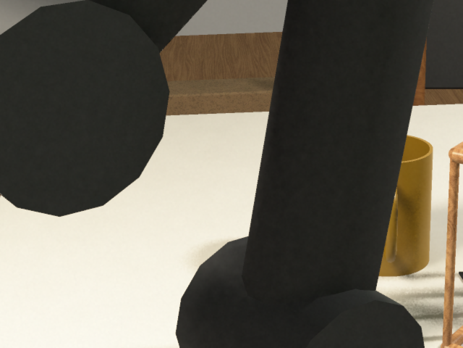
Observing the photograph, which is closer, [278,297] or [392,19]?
[392,19]

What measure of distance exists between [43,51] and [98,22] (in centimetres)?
2.5

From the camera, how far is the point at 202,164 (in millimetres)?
1288

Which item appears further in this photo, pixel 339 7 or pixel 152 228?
pixel 152 228

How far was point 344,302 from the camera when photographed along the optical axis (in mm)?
481

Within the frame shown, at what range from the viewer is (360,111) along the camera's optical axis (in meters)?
0.468

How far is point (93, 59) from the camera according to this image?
1.348ft

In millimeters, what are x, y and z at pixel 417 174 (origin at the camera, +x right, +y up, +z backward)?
(169, 0, -962)

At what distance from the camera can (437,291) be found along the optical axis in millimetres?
961

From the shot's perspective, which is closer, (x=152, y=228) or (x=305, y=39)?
(x=305, y=39)

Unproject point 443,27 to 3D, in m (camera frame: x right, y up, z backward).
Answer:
(0.386, 0.266, -1.926)

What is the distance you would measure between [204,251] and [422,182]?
0.757 ft

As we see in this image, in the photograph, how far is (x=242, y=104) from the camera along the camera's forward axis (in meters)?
2.297

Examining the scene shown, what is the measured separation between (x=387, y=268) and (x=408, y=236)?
3.6 centimetres

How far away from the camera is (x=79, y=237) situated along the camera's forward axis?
3.608 feet

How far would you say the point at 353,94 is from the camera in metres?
0.466

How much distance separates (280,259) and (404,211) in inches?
19.60

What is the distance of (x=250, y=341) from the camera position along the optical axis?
49.2cm

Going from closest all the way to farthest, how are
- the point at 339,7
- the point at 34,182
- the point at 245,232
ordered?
the point at 34,182, the point at 339,7, the point at 245,232

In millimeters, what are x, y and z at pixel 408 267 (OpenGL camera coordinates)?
(165, -87, -991)

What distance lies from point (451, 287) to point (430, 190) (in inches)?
6.93

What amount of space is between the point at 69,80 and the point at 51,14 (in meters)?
0.027

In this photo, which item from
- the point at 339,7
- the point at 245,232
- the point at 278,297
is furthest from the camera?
the point at 245,232
